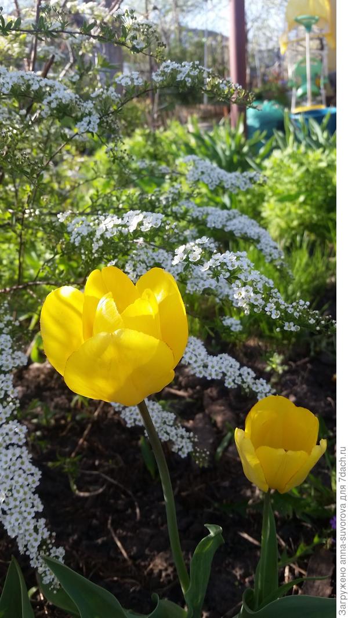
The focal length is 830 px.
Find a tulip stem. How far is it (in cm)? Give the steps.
Location: (167, 497)
Endpoints: (143, 401), (184, 593)
Apparent span = √((184 - 143)² + (593 - 401)²) = 196 px
Real span ≈ 12.2 cm
Distance = focal length · real span / apparent span = 830 · 12.2 / 196 = 51.7 cm
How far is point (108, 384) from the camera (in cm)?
45.1
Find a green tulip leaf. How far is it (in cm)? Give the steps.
Location: (267, 556)
Endpoints: (260, 606), (269, 494)
Apparent span = √((269 - 260)² + (606 - 494)²) = 112 px
Real span ≈ 7.5 cm
Distance = focal length · real span / apparent span = 830 · 7.5 / 112 = 55.6 cm
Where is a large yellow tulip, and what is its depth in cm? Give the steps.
Location: (115, 334)
Endpoints: (44, 346), (186, 322)
Apparent span = √((186 - 44)² + (346 - 322)²) = 144 px
Real span ≈ 8.0 cm
Distance = focal length · real span / apparent span = 830 · 8.0 / 144 = 46.1 cm
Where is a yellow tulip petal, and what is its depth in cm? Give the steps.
Location: (120, 367)
Endpoints: (64, 372), (171, 362)
Apparent span = √((171 - 64)² + (372 - 362)²) = 107 px
Real span ≈ 5.8 cm
Distance = focal length · real span / apparent span = 830 · 5.8 / 107 = 45.0 cm
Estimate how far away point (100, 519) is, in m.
0.797
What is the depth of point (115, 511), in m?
0.811
